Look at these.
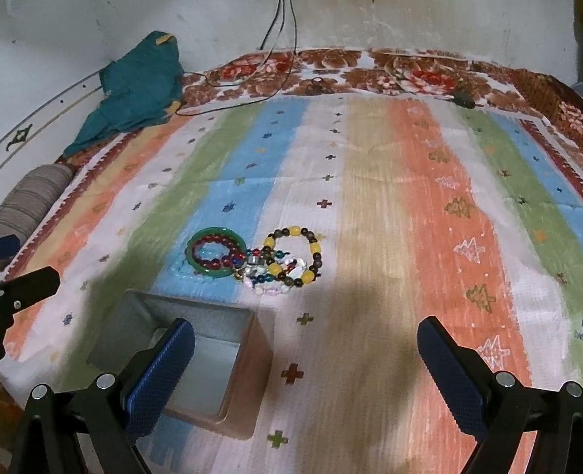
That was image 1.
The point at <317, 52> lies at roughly 85 cm from the camera.
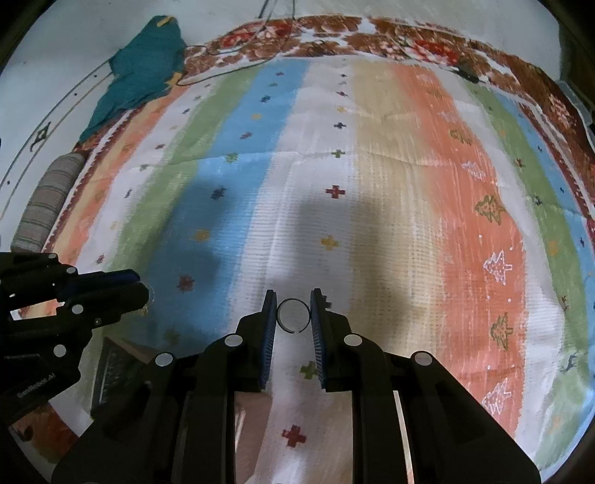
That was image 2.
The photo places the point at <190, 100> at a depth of 43 cm.
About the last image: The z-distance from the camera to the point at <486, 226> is 19 cm.
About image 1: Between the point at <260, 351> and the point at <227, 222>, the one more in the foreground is the point at <260, 351>.
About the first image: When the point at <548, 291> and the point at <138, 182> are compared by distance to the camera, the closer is the point at <548, 291>.
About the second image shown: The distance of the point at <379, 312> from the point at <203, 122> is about 42 cm.
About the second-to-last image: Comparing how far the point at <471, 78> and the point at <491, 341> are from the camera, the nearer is the point at <491, 341>.
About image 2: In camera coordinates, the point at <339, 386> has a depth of 7 cm.
